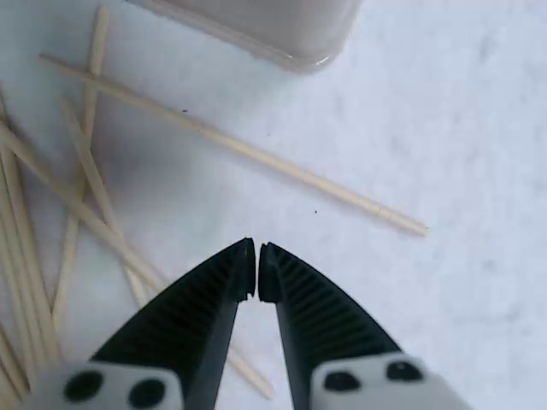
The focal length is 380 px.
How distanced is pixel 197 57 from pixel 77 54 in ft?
0.19

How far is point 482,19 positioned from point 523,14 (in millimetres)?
18

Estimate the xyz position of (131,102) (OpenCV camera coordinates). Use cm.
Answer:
(-7.1, -4.8, 18.1)

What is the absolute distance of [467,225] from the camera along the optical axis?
0.587 ft

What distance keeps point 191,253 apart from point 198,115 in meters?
0.07

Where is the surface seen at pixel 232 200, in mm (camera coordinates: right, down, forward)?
(-24, -2, 183)

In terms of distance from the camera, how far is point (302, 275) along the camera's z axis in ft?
0.38

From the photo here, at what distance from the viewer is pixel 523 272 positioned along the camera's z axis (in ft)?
0.59

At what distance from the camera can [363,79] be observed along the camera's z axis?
176 mm

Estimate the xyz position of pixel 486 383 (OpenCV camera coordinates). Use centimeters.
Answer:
(9.7, 8.5, 18.4)

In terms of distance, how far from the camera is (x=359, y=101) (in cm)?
17.7

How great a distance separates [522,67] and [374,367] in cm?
16.0

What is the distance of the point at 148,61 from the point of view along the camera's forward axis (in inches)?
7.06

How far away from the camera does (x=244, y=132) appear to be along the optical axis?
0.590 feet

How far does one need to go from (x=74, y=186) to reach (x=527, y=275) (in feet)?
0.71

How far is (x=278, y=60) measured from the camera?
0.17 metres

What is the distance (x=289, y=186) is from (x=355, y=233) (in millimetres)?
38

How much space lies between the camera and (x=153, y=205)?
0.605ft
